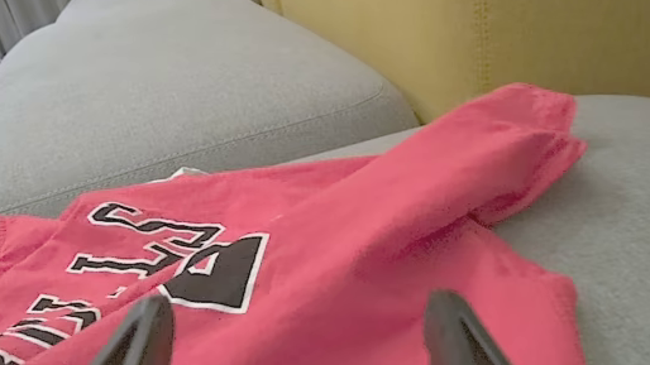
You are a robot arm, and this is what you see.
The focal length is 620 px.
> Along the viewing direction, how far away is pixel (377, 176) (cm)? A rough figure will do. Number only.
28
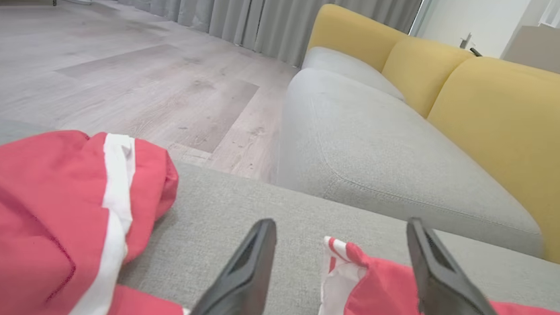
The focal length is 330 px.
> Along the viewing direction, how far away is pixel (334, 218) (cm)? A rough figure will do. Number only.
34
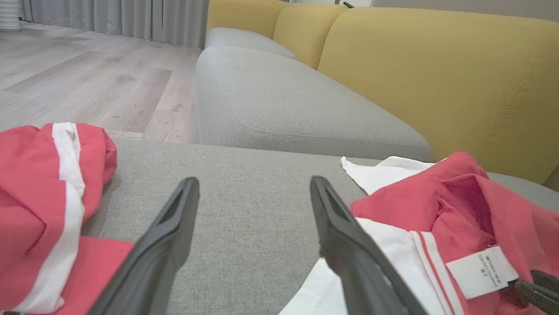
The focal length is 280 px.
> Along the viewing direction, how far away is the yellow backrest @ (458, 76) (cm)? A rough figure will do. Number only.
78
